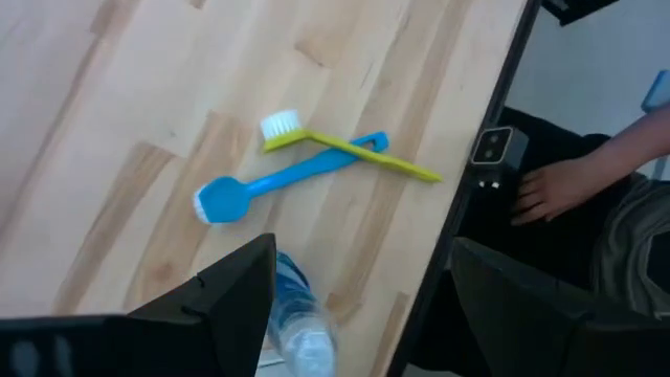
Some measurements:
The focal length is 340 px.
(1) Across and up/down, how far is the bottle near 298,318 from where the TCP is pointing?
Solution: left by 1.3 inches and down by 3.3 inches
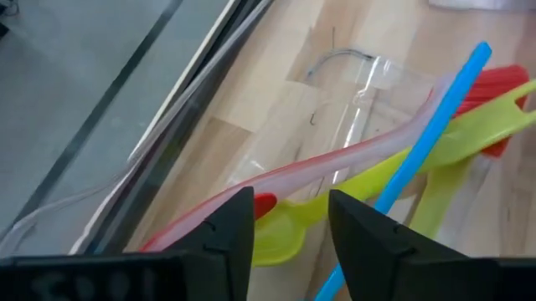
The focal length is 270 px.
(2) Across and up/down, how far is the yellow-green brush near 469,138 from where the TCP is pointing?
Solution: right by 3.7 inches and up by 0.6 inches
